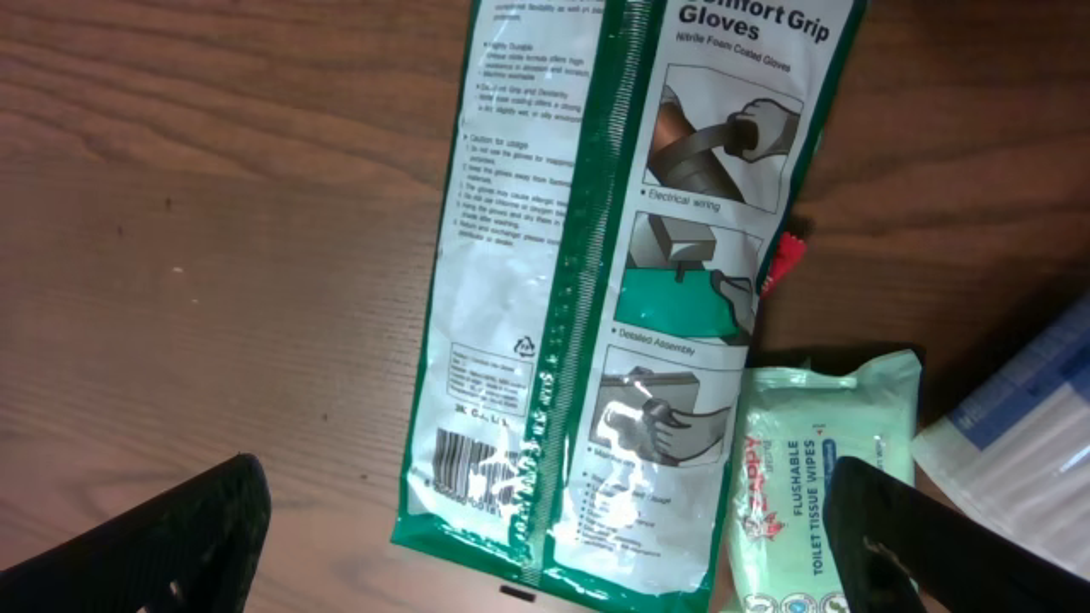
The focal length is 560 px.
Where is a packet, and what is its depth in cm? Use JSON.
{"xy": [644, 104], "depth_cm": 17.9}
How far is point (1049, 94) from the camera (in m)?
0.183
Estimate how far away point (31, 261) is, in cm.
30.9
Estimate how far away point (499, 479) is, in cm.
22.2
